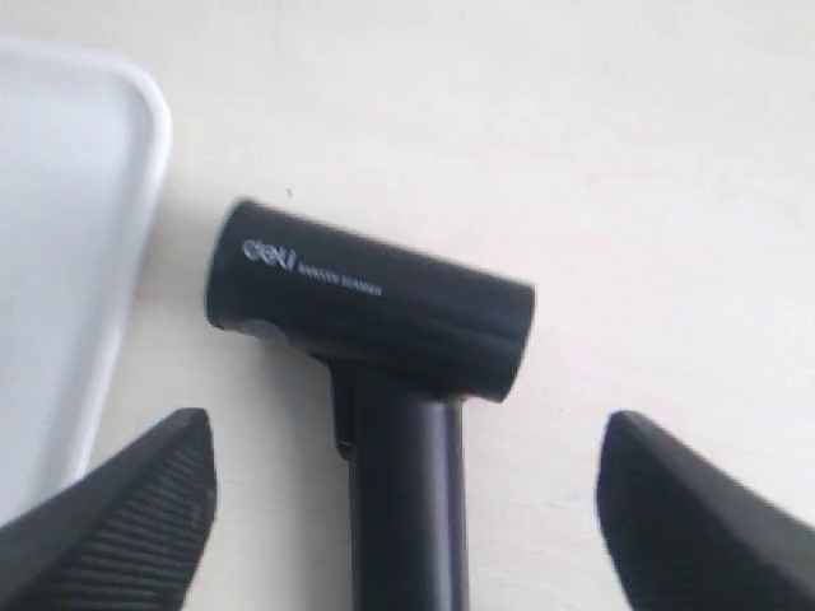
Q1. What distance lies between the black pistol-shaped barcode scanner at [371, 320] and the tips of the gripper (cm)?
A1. 6.4cm.

